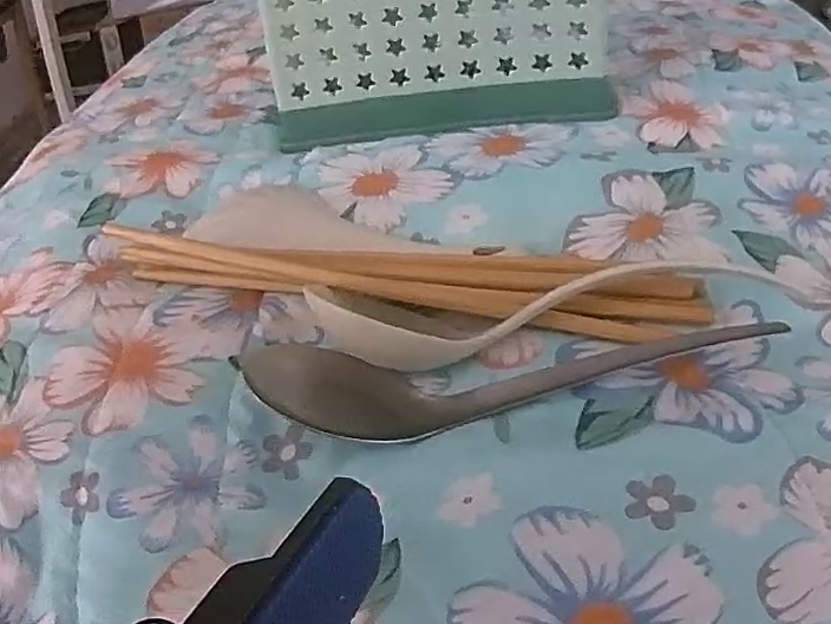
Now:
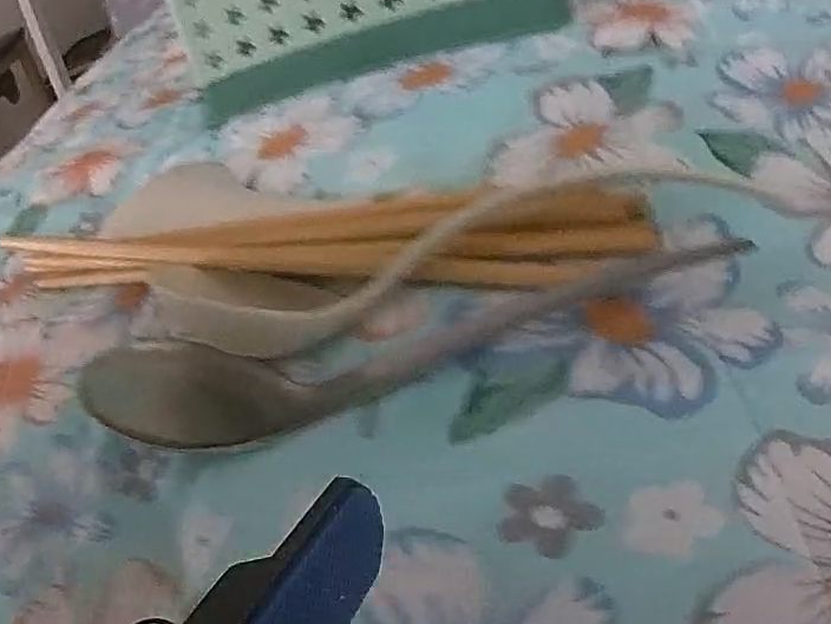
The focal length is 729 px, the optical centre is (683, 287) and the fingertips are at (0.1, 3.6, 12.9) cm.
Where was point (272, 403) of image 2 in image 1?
[407, 408]
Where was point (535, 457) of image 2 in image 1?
[642, 462]
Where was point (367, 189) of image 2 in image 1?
[464, 240]
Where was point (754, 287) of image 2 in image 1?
[780, 358]
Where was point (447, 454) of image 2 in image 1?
[576, 456]
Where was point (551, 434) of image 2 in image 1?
[652, 447]
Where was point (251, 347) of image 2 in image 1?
[392, 361]
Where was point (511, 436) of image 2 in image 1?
[623, 447]
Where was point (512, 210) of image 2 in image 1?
[610, 282]
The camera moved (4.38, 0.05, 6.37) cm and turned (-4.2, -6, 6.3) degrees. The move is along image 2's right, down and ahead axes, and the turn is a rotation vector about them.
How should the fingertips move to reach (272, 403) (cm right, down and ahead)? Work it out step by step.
Match in image 1: (407, 408)
Lens distortion: too large to triangulate
Depth by eye ≈ 15.3 cm
Right of the camera ≈ -9.9 cm
Down from the camera ≈ 2.8 cm
From the fingertips = (right, down, depth) - fingertips = (-9.9, 2.8, 15.3) - (0.1, 3.6, 12.9) = (-10.0, -0.8, 2.4) cm
Would the fingertips close on that exact spot? no
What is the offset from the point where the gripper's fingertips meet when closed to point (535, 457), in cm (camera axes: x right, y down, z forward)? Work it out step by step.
Match in image 1: (642, 462)
Lens distortion: small
With the camera's turn undone = (642, 462) rotated by (4.2, 6, -6.3) degrees = (735, 406)
Parallax in x = 735 - 535 = 200 px
Pixels from centre = 735 - 683 = 52 px
Depth = (focal length · move right - pixels from centre · move ahead) / parallax = (729 · 4.38 - 52 · 6.37) / 200 = (3193.02 - 331.24) / 200 = 2861.78 / 200 = 14.3 cm
Right of the camera ≈ -3.0 cm
Down from the camera ≈ 3.5 cm
From the fingertips = (right, down, depth) - fingertips = (-3.0, 3.5, 14.3) - (0.1, 3.6, 12.9) = (-3.1, -0.1, 1.4) cm
Would the fingertips close on that exact spot? maybe
